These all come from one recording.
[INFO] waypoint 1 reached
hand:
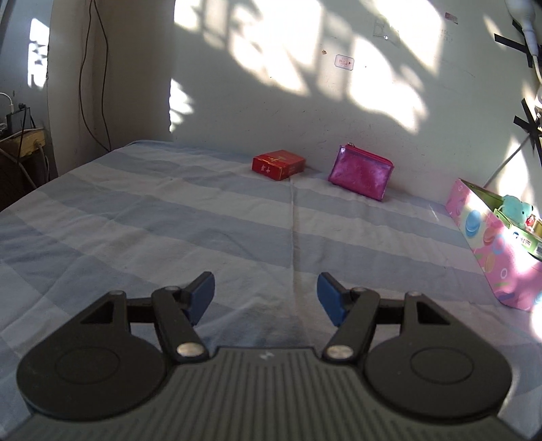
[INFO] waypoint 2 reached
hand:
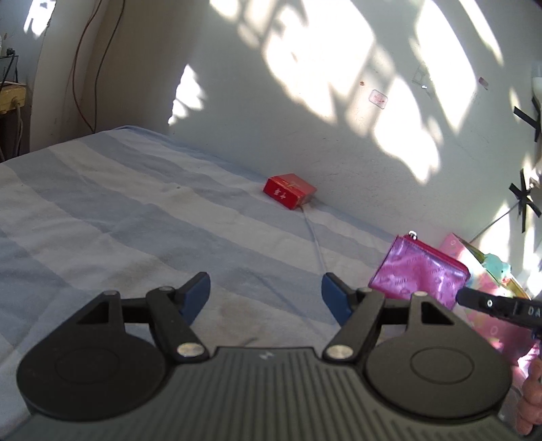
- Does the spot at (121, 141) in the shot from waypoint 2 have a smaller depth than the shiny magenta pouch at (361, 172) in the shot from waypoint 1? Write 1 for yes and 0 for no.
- 1
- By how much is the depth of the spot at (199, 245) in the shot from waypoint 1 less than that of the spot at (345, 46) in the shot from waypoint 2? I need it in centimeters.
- 9.9 cm
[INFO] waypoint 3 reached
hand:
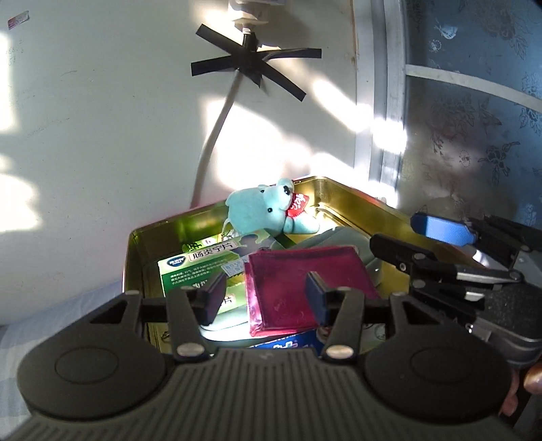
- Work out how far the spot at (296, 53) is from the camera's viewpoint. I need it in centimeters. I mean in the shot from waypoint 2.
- Around 35.6 cm
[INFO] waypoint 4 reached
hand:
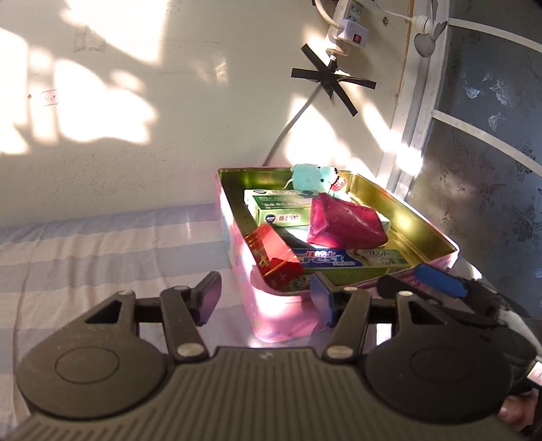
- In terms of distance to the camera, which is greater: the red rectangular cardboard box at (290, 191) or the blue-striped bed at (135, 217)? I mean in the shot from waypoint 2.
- The red rectangular cardboard box
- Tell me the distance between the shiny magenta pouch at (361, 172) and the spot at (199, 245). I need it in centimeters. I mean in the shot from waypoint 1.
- Around 29.3 cm
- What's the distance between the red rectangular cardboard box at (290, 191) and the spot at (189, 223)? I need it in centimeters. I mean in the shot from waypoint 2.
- Around 16.9 cm
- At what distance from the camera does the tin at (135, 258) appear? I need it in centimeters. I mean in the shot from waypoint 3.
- Around 28.5 cm
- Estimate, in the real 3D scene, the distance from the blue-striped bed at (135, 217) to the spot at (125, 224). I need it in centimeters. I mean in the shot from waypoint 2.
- Around 1.6 cm
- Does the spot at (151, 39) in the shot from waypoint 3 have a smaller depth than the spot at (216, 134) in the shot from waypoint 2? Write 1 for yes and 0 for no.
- 1
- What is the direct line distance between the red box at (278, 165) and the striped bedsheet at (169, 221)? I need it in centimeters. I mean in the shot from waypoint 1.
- Around 20.2 cm
